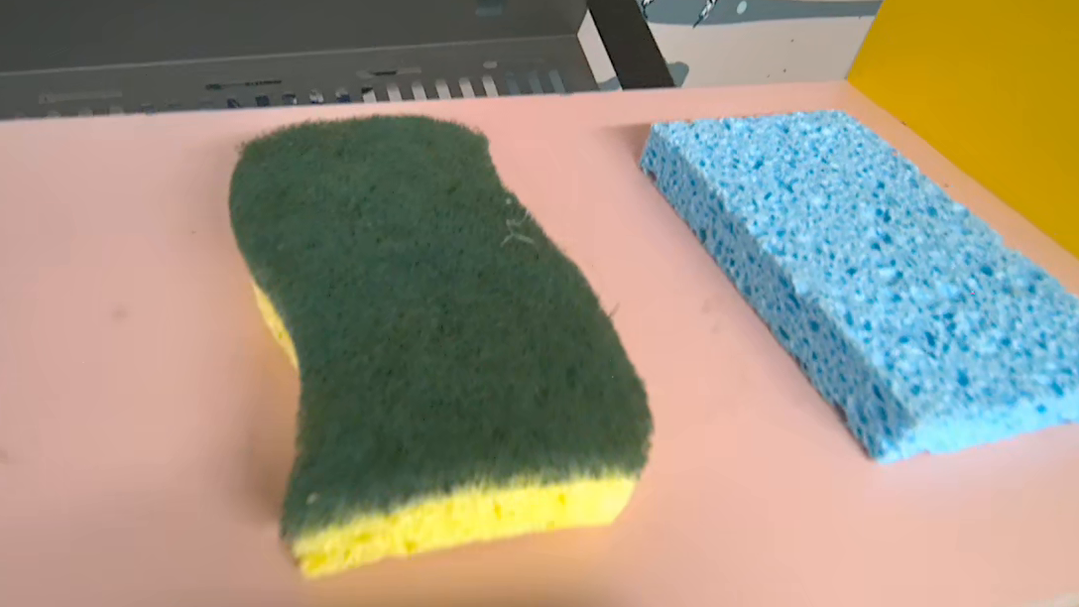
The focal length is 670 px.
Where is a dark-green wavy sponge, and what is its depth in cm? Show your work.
Location: (426, 307)
Edges: (288, 355), (599, 304)
Size in the image = sqrt((599 - 288)**2 + (355 - 304)**2) = 315 px
Physical size ~ 6.5 cm
Distance from the camera = focal length * physical size / size in the image = 670 * 6.5 / 315 = 13.8 cm
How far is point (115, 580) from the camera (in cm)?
11.8
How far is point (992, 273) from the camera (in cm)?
17.6
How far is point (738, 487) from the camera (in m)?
0.14
